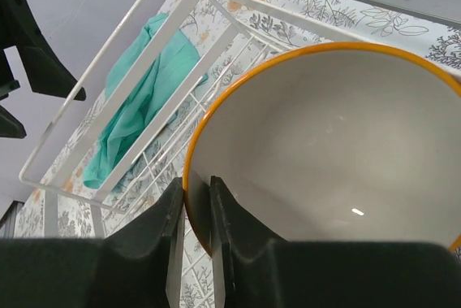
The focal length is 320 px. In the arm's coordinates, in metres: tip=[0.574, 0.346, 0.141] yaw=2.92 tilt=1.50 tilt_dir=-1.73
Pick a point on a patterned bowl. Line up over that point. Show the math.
Patterned bowl: at (333, 141)
Spot straight below the gripper: (318, 243)
Offset right in the picture: about 0.054 m
Offset up in the picture: about 0.015 m
Picture right, in the arm's axes = (cos(yaw), sin(yaw)) = (cos(2.92), sin(2.92)) = (-0.976, 0.220)
Picture up, in the arm's axes = (-sin(yaw), cos(yaw)) = (-0.220, -0.976)
Move = offset right * picture right + offset up * picture up = 0.054 * (-0.976, 0.220) + 0.015 * (-0.220, -0.976) = (-0.056, -0.003) m
New position = tip + move = (0.574, 0.346) + (-0.056, -0.003) = (0.518, 0.343) m
Distance to move = sqrt((-0.056)^2 + (-0.003)^2) = 0.056 m
Lined up before moving (within 0.02 m)? 0.056 >= 0.02, so no
